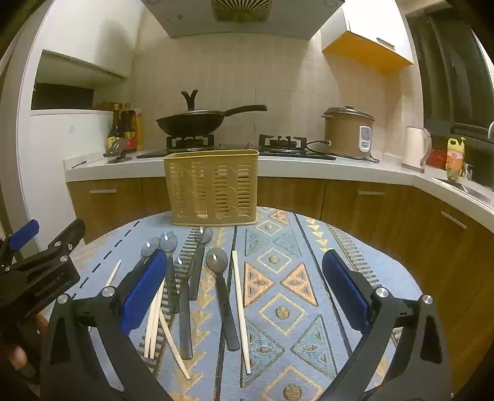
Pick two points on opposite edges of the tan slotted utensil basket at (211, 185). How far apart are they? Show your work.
Actual size ~ 17.7 cm
Edge pixels: (168, 190), (256, 186)
Size in pixels = sqrt((256 - 168)**2 + (190 - 186)**2) = 88 px
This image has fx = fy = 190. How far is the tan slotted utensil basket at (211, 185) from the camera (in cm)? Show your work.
Distance = focal length * actual size / size in pixels = 190 * 17.7 / 88 = 38.2 cm
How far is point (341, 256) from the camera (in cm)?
28.0
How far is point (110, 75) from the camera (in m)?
0.714
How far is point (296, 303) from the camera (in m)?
0.202
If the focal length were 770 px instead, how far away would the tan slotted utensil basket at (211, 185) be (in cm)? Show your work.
Distance = focal length * actual size / size in pixels = 770 * 17.7 / 88 = 154.9 cm
